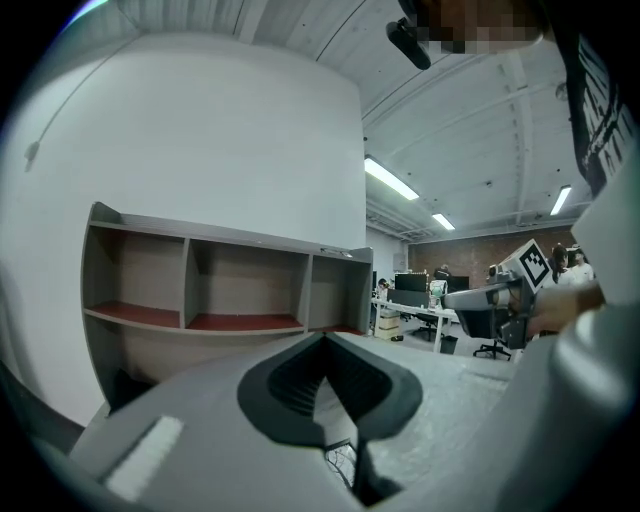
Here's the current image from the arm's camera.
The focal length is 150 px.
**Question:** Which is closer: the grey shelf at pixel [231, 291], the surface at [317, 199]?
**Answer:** grey shelf at pixel [231, 291]

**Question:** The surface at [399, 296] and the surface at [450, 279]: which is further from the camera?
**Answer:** surface at [450, 279]

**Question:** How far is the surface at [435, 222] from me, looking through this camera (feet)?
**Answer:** 11.6

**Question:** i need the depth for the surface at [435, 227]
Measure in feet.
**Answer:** 12.3

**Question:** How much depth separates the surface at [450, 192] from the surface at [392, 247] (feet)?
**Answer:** 8.3

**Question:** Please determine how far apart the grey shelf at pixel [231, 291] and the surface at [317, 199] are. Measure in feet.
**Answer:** 1.5

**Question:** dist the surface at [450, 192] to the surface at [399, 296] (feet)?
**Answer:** 7.3

